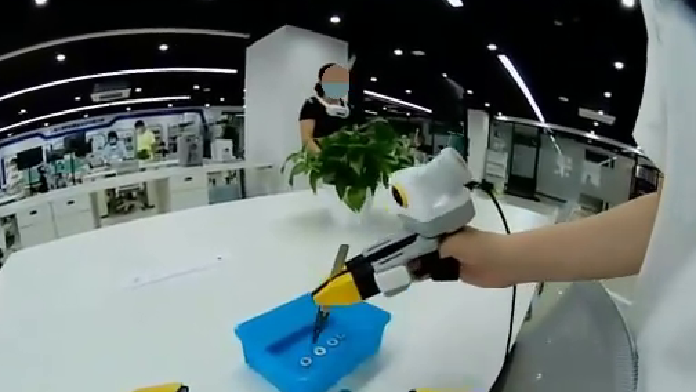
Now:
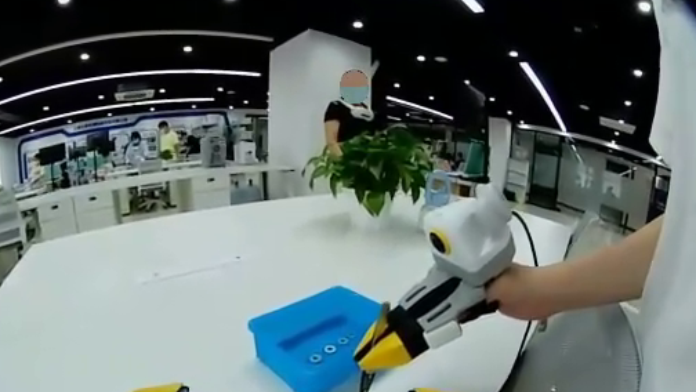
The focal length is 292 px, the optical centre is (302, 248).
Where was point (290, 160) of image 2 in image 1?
[267, 157]
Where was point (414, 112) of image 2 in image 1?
[392, 106]
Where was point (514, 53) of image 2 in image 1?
[493, 46]
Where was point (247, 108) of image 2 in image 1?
[224, 105]
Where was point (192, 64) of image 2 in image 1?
[168, 62]
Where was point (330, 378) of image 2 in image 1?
[322, 382]
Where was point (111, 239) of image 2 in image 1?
[90, 243]
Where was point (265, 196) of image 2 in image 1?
[243, 194]
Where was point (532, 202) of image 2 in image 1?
[510, 192]
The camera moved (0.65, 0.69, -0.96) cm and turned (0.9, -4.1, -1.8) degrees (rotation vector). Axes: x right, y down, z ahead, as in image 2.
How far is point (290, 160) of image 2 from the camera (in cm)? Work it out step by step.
Same point in image 1: (267, 157)
Lens distortion: small
With the camera's turn undone = (267, 157) rotated by (-0.9, 4.1, 1.8) degrees = (291, 162)
Disparity in y = 162 - 160 = 2 px, too small to triangulate
Depth: about 329.1 cm
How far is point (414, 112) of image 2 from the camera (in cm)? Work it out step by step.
Same point in image 1: (392, 106)
Lens distortion: too large to triangulate
Depth: about 463.6 cm
